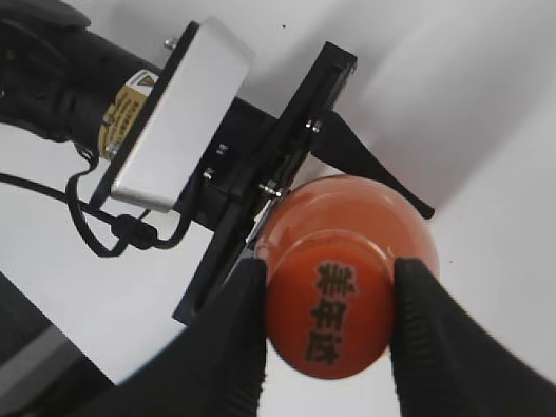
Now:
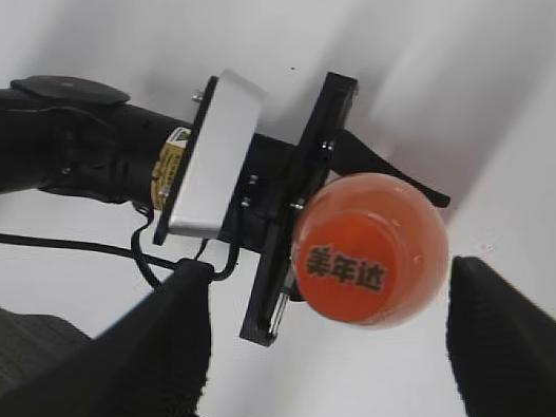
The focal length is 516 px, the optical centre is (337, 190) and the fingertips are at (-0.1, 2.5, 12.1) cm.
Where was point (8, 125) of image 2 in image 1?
out of view
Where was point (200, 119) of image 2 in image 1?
[169, 73]
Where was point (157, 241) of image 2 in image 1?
[96, 202]
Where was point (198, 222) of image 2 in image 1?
[148, 193]
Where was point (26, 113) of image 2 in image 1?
out of view
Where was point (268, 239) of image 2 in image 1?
[226, 218]
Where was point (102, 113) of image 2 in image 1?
[53, 37]
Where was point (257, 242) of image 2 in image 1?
[213, 219]
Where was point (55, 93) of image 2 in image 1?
out of view
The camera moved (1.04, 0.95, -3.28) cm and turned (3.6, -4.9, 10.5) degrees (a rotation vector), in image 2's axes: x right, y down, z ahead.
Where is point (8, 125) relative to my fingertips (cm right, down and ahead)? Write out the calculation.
In image 1: out of view, so can't triangulate
Depth ≈ 25.9 cm
Right of the camera ≈ -16.3 cm
Down from the camera ≈ -3.2 cm
Offset = (right, down, depth) − fingertips = (-16.3, -3.2, 25.9) − (-0.1, 2.5, 12.1) = (-16.2, -5.7, 13.8) cm
Would the fingertips close on that exact spot? no
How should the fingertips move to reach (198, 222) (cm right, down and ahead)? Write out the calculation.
In image 1: (148, 193)
Lens distortion: small
With the camera's turn undone = (148, 193) rotated by (-3.6, 4.9, -10.5) degrees = (202, 254)
Parallax in y = 254 − 222 = 32 px
Pixels from centre = 254 − 190 = 64 px
Depth = (focal length × move down − pixels from centre × move ahead) ÷ parallax = (516 × 0.95 − 64 × (-3.28)) ÷ 32 = (490.2 − (-209.92)) ÷ 32 = 700.12 ÷ 32 = 21.9 cm
Right of the camera = (x − centre x) × depth ÷ focal length = (198 − 337) × 21.9 ÷ 516 = -5.9 cm
Down from the camera = (y − centre y) × depth ÷ focal length = (222 − 190) × 21.9 ÷ 516 = 1.4 cm
Offset = (right, down, depth) − fingertips = (-5.9, 1.4, 21.9) − (-0.1, 2.5, 12.1) = (-5.8, -1.1, 9.8) cm
Would the fingertips close on that exact spot? no
